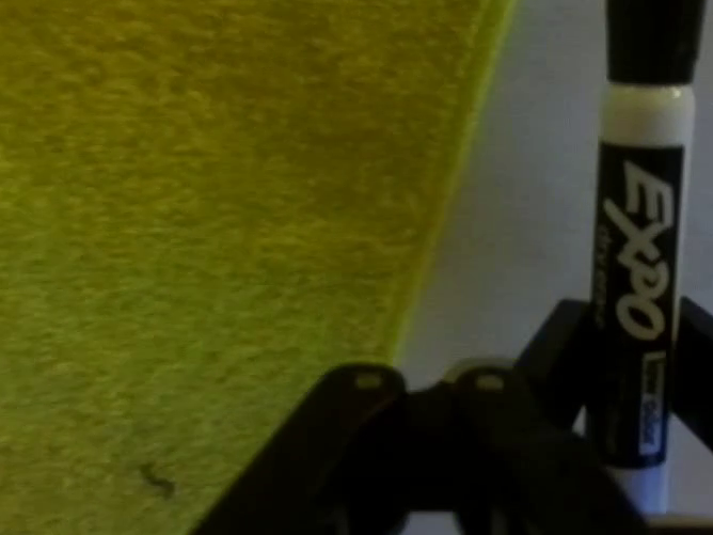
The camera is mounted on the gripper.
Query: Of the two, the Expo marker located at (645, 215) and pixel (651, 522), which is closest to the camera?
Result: pixel (651, 522)
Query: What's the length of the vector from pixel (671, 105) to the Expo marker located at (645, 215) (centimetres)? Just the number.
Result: 2
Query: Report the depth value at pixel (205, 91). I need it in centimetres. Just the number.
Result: 18
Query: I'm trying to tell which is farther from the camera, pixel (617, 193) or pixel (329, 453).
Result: pixel (617, 193)
